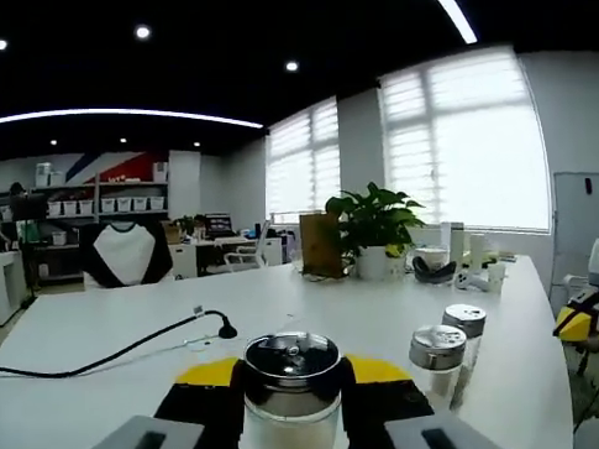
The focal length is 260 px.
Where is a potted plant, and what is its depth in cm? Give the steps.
Position in the image: (376, 222)
Edge pixels: (335, 197), (403, 251)
Apparent size = √((403 - 335)² + (251 - 197)²) = 87 px
Actual size ≈ 33.2 cm
Distance = focal length · actual size / apparent size = 260 · 33.2 / 87 = 99.2 cm
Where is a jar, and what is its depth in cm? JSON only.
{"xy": [436, 345], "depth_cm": 18.2}
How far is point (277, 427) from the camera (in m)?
0.092
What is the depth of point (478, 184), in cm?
185.2
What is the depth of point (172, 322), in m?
0.538
